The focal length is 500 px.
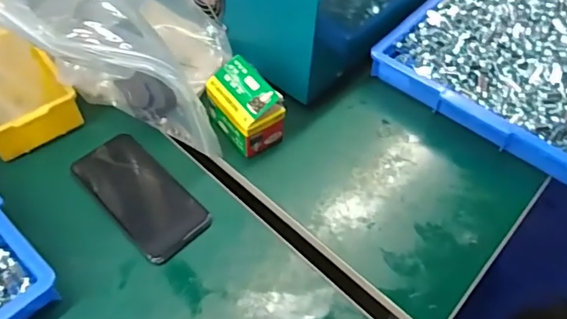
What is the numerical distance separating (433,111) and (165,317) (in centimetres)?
38.3

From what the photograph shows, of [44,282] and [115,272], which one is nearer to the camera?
[44,282]

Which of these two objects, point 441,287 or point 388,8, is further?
point 388,8

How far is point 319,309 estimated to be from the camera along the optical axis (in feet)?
1.528

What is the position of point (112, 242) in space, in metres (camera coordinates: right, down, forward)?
(-0.165, 0.080, 0.493)

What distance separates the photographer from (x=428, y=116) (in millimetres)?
612

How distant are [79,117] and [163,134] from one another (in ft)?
0.307

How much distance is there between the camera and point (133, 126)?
569 millimetres

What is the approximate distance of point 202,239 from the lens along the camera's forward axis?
1.653 feet

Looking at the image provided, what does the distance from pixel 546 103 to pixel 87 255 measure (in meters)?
0.524

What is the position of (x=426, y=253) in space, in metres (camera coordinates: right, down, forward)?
(0.144, 0.093, 0.500)

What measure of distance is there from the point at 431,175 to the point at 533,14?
0.299m

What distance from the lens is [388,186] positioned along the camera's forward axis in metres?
0.549

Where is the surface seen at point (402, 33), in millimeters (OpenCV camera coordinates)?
(157, -166, 644)

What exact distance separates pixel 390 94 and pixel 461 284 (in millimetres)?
249

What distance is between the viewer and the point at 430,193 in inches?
21.68

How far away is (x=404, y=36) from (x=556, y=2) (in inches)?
9.19

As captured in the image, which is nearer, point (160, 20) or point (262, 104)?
point (262, 104)

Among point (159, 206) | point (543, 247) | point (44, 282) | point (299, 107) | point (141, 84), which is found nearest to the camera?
point (44, 282)

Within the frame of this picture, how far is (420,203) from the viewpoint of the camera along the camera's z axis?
21.20 inches

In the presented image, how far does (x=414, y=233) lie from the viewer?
1.684 ft

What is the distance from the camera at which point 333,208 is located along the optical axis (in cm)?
52.6

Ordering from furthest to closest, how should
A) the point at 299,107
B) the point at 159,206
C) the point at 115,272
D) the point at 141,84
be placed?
1. the point at 159,206
2. the point at 299,107
3. the point at 141,84
4. the point at 115,272
